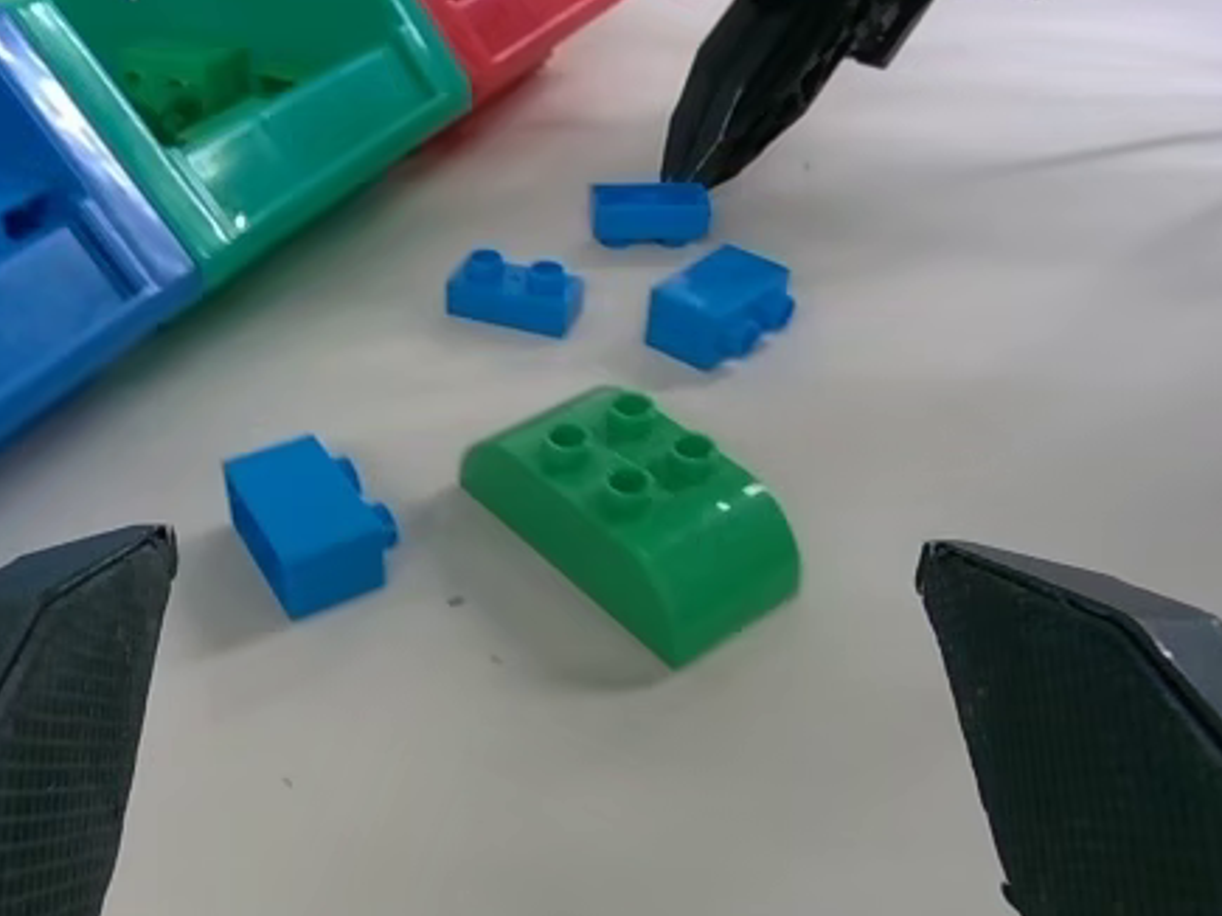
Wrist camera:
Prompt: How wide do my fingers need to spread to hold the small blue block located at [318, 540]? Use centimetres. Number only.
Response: 2.2

